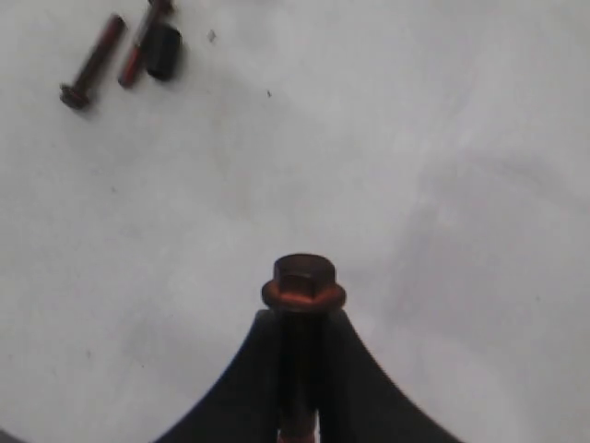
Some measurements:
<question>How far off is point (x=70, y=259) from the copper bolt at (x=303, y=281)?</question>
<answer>Around 27.3 cm, point to point.</answer>
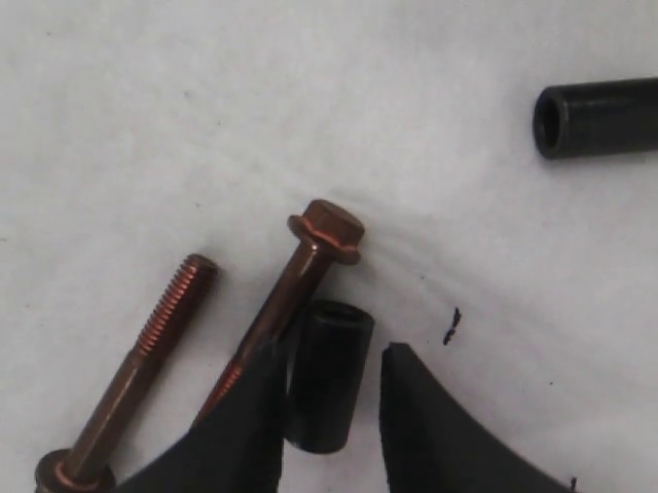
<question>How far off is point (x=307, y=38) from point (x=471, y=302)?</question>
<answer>Around 8.0 cm, point to point.</answer>
